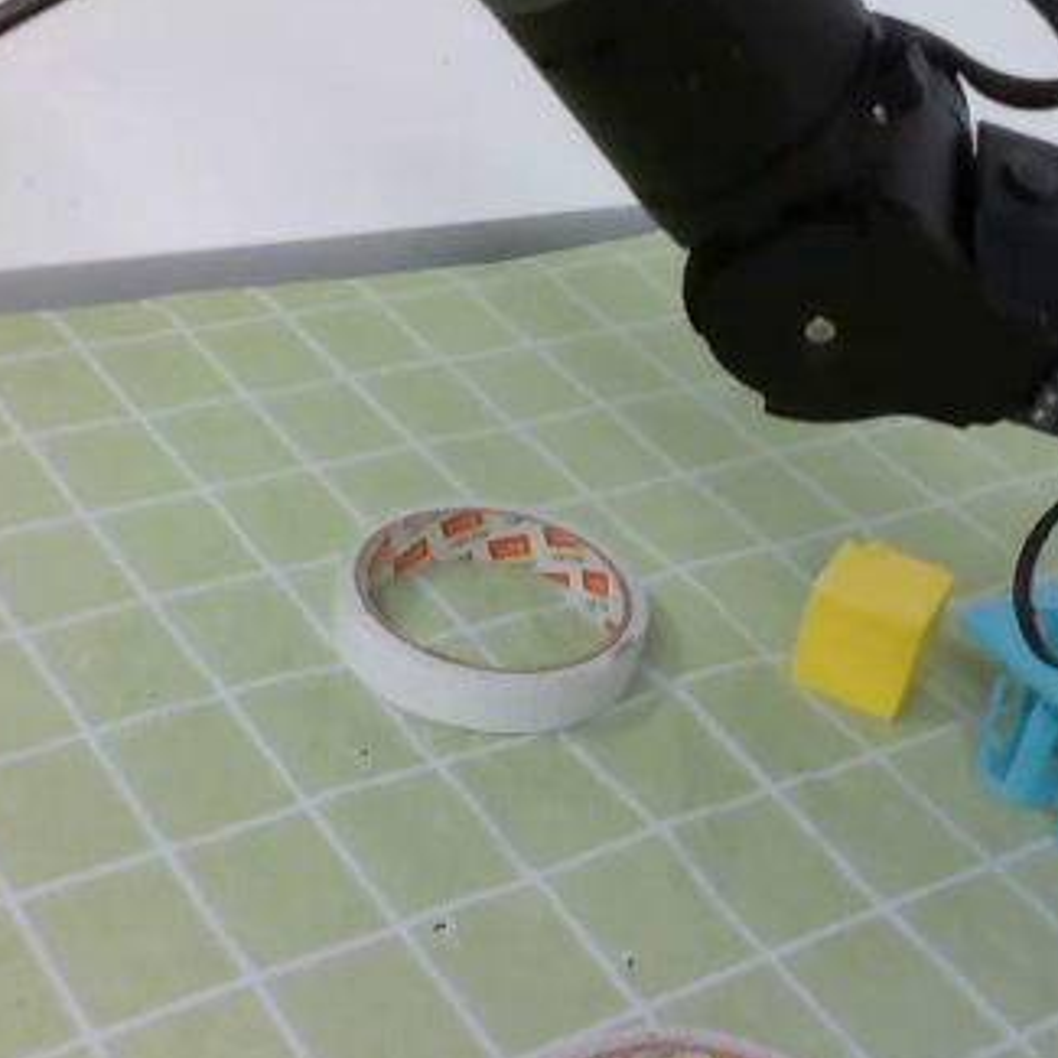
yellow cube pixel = (870, 629)
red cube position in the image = No red cube in view
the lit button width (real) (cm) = Lit button not found
